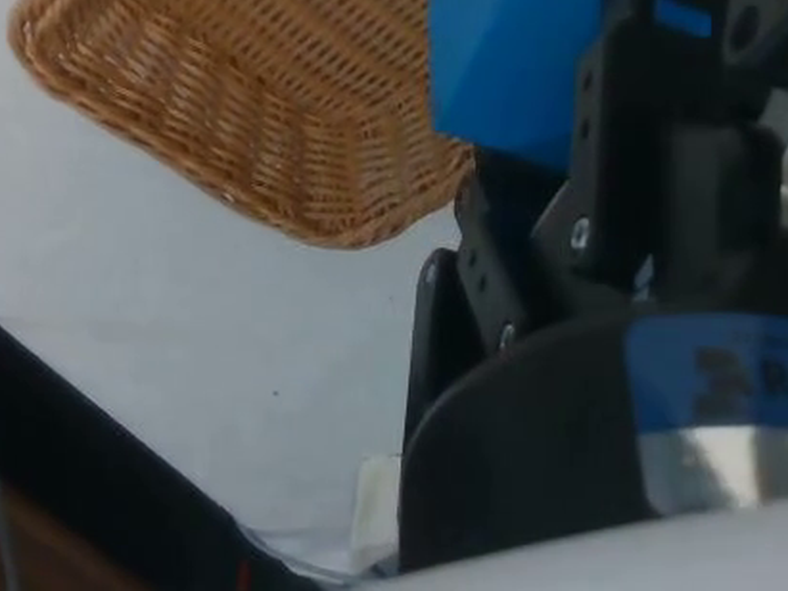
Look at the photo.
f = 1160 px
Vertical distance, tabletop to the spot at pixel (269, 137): 3.2 cm
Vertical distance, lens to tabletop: 41.0 cm
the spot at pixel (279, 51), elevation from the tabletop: 1.7 cm
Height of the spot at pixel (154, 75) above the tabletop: 4.1 cm
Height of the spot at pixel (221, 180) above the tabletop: 6.2 cm
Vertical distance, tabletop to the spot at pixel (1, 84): 0.0 cm
